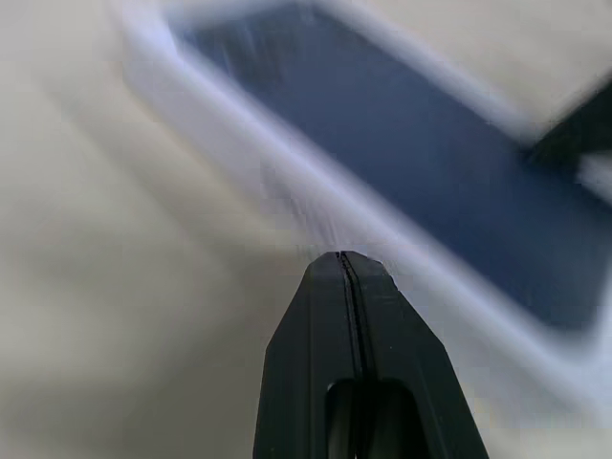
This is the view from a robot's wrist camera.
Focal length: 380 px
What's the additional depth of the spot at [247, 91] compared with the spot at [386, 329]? Roughly 1.9 inches
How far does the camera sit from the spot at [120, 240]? Roughly 4.0 inches
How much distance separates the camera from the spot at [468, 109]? Roughly 5.4 inches
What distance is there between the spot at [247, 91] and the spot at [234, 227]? Roughly 1.6 inches
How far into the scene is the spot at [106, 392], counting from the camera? Roughly 3.3 inches
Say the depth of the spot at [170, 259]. Roughly 3.9 inches
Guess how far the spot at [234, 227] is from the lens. Roughly 4.1 inches
